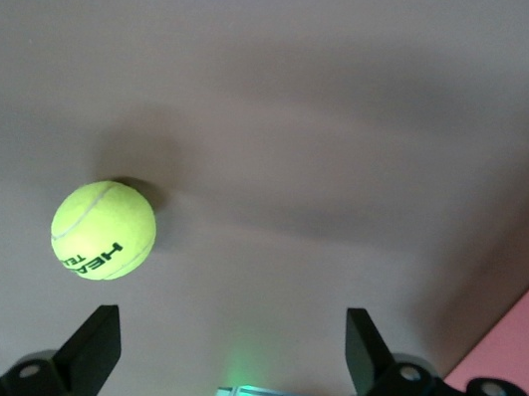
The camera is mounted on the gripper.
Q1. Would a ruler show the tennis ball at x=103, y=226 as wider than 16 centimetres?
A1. no

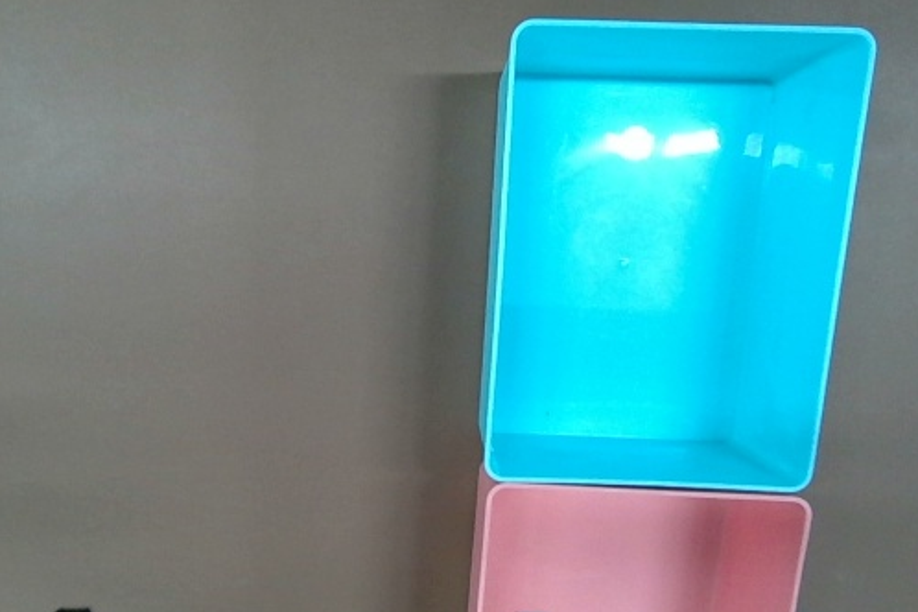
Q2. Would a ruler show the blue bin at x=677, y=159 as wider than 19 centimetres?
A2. yes

